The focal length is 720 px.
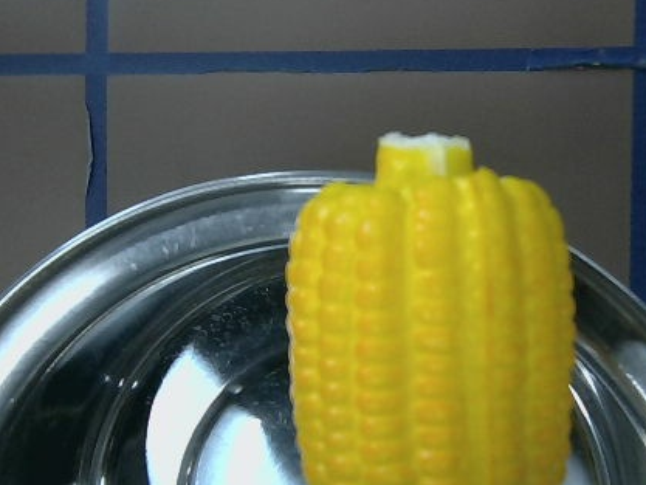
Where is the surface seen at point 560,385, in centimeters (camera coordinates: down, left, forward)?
(2.6, -4.4, 13.0)

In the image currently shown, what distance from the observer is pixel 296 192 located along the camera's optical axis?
0.19 metres

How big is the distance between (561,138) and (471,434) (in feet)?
0.70

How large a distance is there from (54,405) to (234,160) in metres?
0.14

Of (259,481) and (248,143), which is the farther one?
(248,143)

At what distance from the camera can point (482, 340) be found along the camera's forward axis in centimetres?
12.2

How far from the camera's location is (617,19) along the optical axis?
0.30m

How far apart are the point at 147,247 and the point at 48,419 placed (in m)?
0.07

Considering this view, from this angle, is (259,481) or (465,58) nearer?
(259,481)

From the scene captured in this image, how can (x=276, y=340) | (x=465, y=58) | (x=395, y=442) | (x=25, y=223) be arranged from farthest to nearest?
(x=25, y=223) → (x=465, y=58) → (x=276, y=340) → (x=395, y=442)

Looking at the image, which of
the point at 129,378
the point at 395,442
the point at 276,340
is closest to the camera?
the point at 395,442

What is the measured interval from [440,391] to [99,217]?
248 millimetres

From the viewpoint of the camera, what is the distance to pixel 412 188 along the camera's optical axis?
13.0 cm

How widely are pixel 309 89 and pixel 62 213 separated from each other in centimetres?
12.6

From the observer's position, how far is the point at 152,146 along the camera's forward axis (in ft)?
1.09

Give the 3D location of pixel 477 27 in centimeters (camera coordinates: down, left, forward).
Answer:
(-9.3, -6.7, 31.1)

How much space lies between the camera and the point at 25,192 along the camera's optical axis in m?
0.34

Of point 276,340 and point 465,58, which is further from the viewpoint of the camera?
point 465,58

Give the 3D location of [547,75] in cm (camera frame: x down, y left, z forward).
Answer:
(-7.2, -9.7, 30.7)

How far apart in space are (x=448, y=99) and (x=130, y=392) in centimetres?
17.7

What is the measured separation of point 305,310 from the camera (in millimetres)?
133

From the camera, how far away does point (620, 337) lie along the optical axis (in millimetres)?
178

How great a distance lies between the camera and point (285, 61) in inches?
12.66
